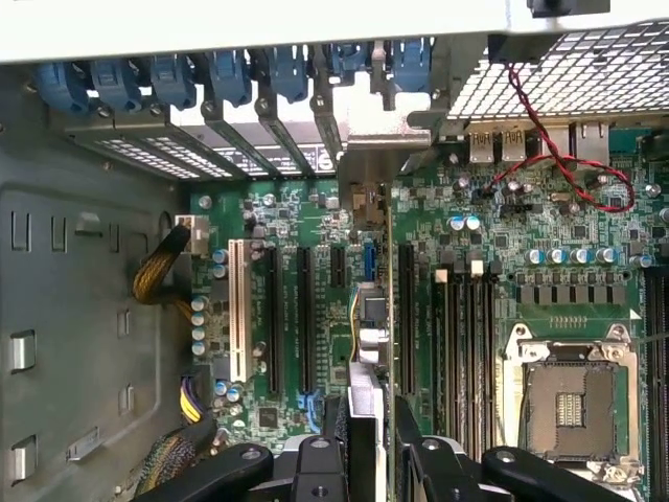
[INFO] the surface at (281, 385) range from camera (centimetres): 26
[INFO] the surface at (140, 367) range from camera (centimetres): 22
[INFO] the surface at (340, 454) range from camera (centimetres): 10
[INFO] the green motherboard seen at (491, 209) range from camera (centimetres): 25
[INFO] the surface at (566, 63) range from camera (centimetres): 15
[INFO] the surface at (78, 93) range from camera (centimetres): 15
